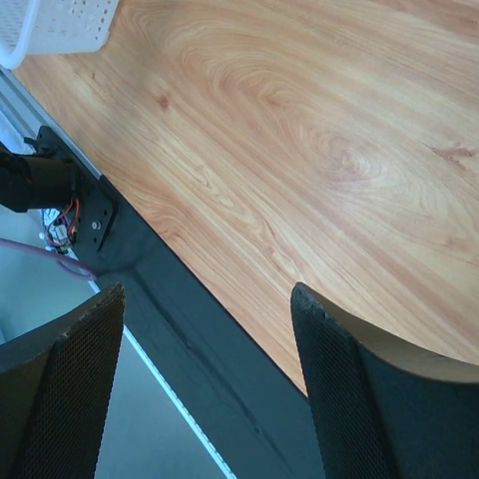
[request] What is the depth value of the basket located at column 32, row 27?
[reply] Roughly 34.0cm.
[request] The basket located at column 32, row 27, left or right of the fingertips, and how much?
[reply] Left by 15.8cm.
